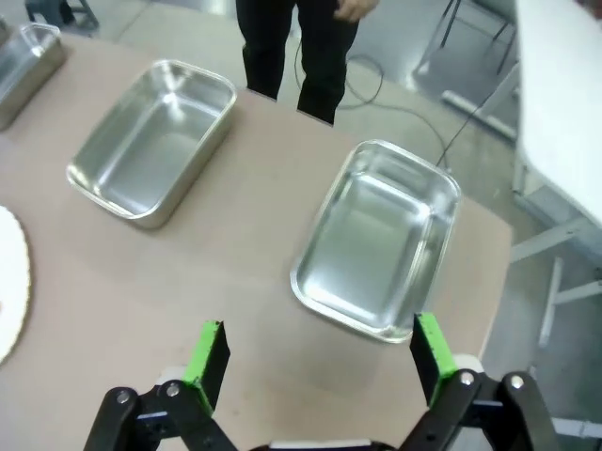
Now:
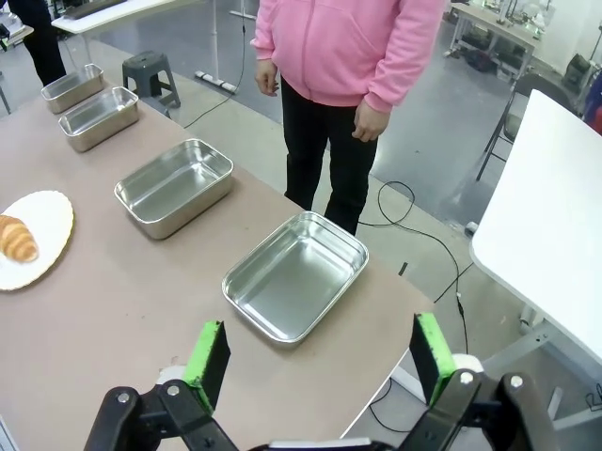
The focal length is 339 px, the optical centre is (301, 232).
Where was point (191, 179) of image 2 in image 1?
[166, 120]
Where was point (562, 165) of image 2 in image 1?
[567, 45]
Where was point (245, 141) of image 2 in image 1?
[182, 43]
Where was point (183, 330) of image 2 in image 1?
[245, 352]
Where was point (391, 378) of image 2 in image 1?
hidden
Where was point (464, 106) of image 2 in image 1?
out of view
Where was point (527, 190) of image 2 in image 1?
[550, 75]
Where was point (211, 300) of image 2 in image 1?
[265, 297]
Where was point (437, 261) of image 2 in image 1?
[421, 137]
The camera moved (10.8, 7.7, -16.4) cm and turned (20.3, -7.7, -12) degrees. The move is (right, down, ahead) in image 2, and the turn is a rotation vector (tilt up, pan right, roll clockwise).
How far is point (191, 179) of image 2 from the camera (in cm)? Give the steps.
In image 1: (166, 120)
Lens distortion: too large to triangulate
Depth ≈ 59.2 cm
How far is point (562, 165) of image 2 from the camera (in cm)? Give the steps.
In image 1: (567, 45)
Lens distortion: too large to triangulate
Depth ≈ 77.8 cm
